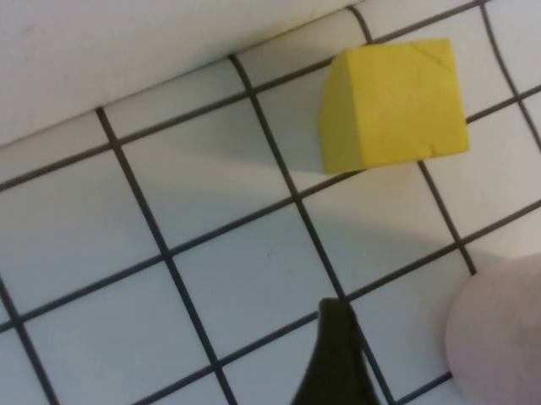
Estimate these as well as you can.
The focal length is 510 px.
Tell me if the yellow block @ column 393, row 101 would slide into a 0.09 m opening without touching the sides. Yep
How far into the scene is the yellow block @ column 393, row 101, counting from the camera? 183 mm
